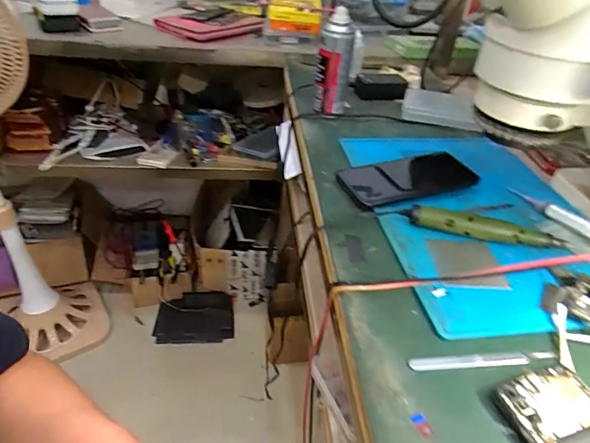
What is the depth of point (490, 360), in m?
0.332
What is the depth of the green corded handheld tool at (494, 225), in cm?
45.0
